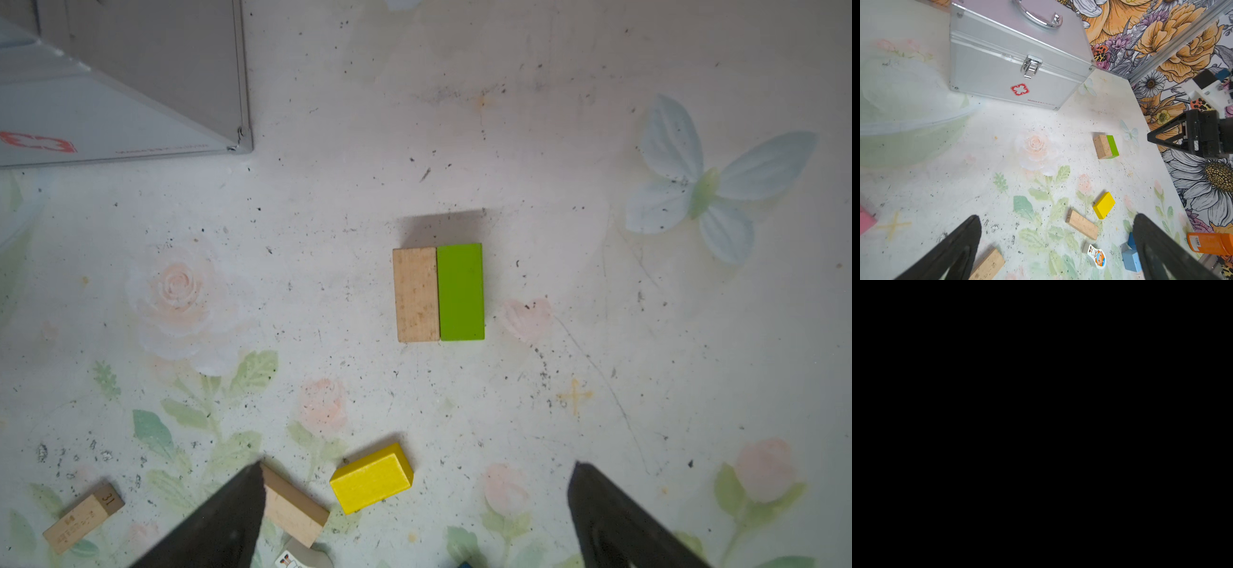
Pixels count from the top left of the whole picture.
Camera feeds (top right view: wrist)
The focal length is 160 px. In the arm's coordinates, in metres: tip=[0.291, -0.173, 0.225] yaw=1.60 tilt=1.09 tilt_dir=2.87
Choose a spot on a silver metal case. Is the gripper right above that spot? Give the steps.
Silver metal case: pixel (1009, 61)
Going straight down, the gripper lands at: (989, 233)
Error right in the picture ≈ -0.038 m (measured in the arm's xy plane; from this camera angle, the point appears right of the landing spot)
Error up in the picture ≈ 0.238 m
Picture right, in the arm's axes = (cos(yaw), sin(yaw)) = (cos(1.60), sin(1.60)) = (-0.029, 1.000)
Picture up, in the arm's axes = (-sin(yaw), cos(yaw)) = (-1.000, -0.029)
Move = error right × picture right + error up × picture up = -0.038 × (-0.029, 1.000) + 0.238 × (-1.000, -0.029) = (-0.237, -0.045) m
New position = tip + move = (0.291, -0.173) + (-0.237, -0.045) = (0.054, -0.218) m
Distance to move = √((-0.237)² + (-0.045)²) = 0.241 m
Lined up (within 0.02 m)? 0.241 ≥ 0.02, so no
